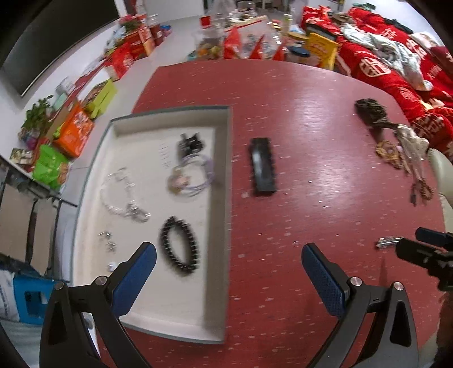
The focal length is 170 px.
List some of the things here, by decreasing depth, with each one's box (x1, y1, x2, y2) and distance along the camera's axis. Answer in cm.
1. yellow box: [82, 79, 117, 119], 101.4 cm
2. black rectangular object: [250, 138, 277, 194], 22.3 cm
3. silver bracelet: [100, 167, 151, 222], 20.4 cm
4. silver earring: [99, 231, 117, 252], 18.8 cm
5. silver earring: [107, 262, 117, 272], 17.6 cm
6. black beaded bracelet: [160, 216, 198, 274], 17.1 cm
7. white shallow tray: [72, 106, 231, 343], 16.3 cm

